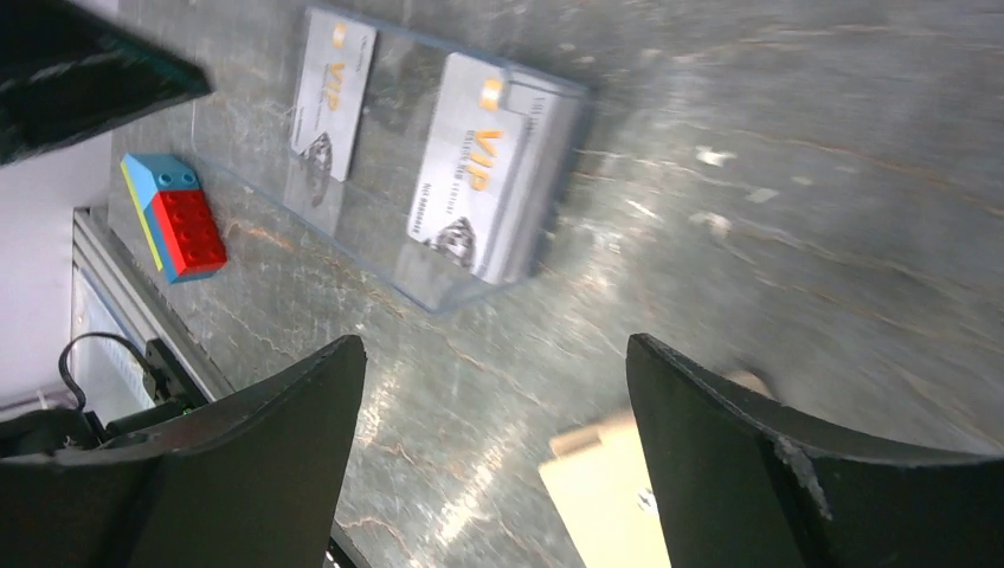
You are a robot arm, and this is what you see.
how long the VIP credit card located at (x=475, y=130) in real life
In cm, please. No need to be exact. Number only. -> 8
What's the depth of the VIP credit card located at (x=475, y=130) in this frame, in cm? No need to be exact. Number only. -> 22
